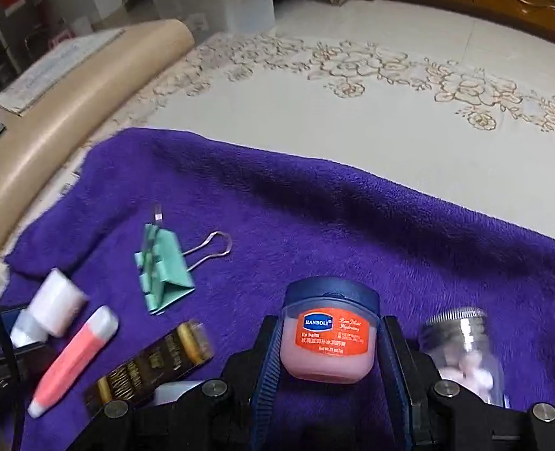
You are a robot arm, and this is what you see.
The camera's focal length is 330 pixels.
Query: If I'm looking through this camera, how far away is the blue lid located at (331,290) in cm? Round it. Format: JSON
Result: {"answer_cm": 11}
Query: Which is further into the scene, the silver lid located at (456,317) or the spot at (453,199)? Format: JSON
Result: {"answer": "spot at (453,199)"}
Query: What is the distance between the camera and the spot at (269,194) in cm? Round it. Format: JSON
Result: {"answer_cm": 18}
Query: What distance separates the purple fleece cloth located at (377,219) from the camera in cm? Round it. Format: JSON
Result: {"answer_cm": 15}
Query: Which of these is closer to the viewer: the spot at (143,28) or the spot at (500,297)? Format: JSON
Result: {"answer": "spot at (500,297)"}
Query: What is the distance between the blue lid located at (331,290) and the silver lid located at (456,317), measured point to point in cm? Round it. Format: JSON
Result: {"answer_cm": 5}
